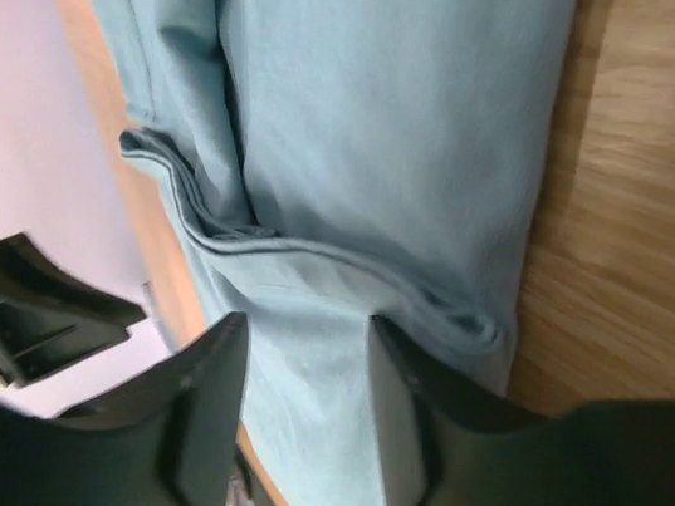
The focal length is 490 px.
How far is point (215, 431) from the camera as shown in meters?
0.093

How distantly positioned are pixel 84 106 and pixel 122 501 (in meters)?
0.712

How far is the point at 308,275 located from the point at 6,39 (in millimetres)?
630

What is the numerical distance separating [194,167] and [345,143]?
0.369 feet

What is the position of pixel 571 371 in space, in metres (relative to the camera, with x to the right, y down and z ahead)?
(0.047, 0.024, 0.101)

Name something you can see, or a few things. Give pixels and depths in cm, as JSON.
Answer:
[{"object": "cloth", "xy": [389, 126], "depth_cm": 11.0}]

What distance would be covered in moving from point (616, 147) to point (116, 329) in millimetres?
341

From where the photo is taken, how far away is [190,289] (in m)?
0.456

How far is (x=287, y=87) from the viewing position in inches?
5.43

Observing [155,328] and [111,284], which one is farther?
[155,328]

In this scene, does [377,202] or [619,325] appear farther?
[377,202]

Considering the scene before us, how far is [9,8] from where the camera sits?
55.9 centimetres

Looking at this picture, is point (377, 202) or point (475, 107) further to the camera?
point (377, 202)

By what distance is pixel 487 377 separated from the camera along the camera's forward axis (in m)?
0.111

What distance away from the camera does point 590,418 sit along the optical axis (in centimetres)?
3.5

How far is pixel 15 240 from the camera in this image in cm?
36.9

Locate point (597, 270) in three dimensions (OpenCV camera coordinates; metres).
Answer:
(0.045, 0.003, 0.087)

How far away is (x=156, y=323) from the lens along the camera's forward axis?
0.842 meters
